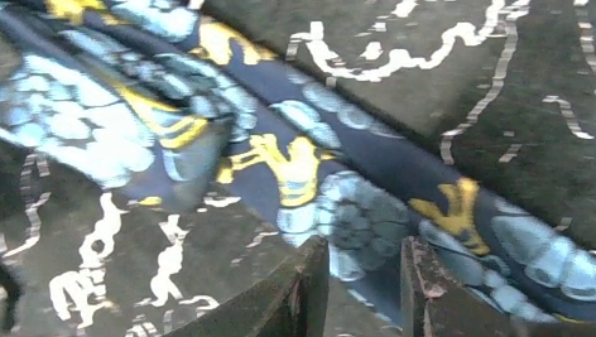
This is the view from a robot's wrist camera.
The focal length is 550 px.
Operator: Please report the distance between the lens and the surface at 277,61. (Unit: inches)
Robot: It's 6.2 inches away.
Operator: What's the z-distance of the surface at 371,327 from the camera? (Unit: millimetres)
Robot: Approximately 175 millimetres.
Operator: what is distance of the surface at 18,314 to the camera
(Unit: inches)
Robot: It's about 12.5 inches away.
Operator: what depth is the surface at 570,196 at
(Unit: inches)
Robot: The depth is 4.9 inches.
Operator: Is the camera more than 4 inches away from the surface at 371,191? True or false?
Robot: True.
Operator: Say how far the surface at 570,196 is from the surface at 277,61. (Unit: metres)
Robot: Roughly 0.087 metres.
